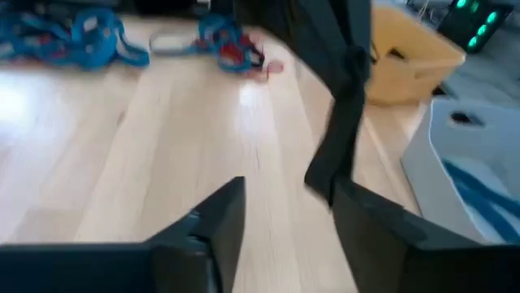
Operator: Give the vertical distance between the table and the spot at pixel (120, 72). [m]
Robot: Its height is 0.000 m.
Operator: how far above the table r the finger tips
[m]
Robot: The drop is 0.142 m.
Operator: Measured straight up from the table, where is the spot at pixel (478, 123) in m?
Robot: It's 0.053 m up.
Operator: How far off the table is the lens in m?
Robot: It's 0.232 m up.
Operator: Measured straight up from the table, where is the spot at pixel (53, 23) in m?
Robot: It's 0.026 m up.
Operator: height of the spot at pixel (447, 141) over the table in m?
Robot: It's 0.026 m up.
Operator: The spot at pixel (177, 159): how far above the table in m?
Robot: It's 0.000 m up.
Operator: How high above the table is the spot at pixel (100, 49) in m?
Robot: It's 0.025 m up.
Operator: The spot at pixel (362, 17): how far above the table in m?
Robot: Its height is 0.191 m.
